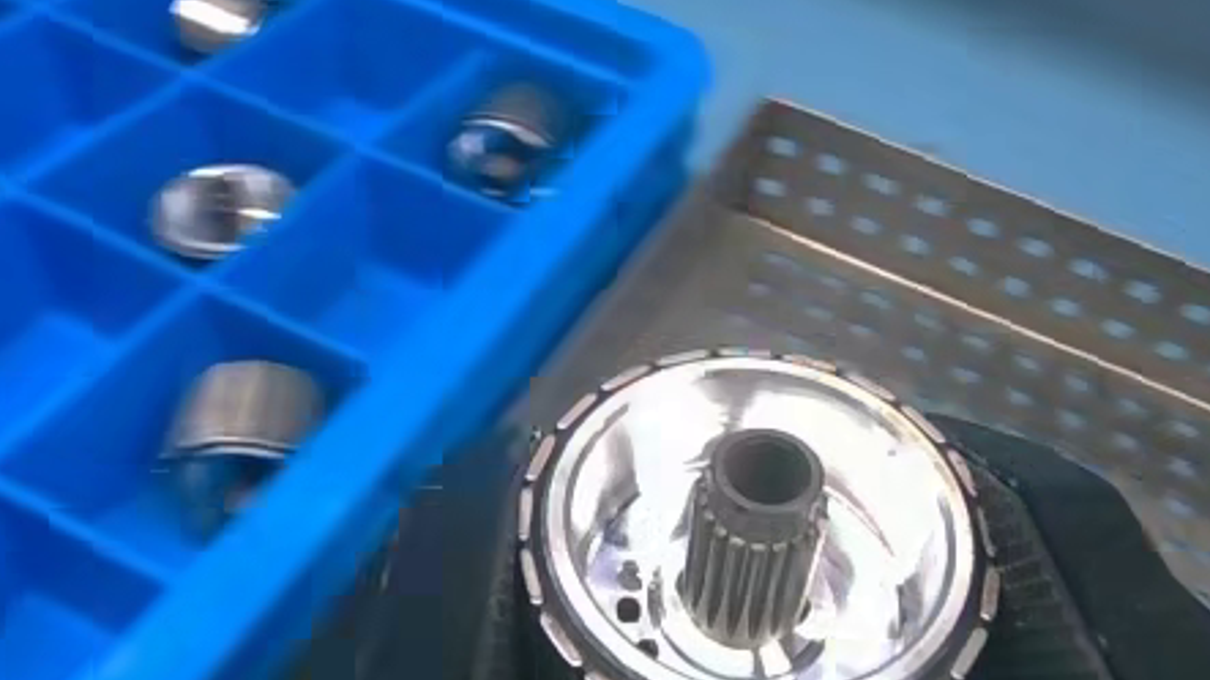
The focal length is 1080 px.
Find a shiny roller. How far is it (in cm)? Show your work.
Position in the image: (757, 593)
Endpoints: (537, 633), (991, 568)
Size in pixels = sqrt((991 - 537)**2 + (633 - 568)**2) = 459 px
Physical size ~ 3.2 cm
Distance = focal length * physical size / size in pixels = 1080 * 3.2 / 459 = 7.5 cm
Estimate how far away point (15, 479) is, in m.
0.20
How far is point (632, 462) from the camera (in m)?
0.09
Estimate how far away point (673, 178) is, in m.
0.30
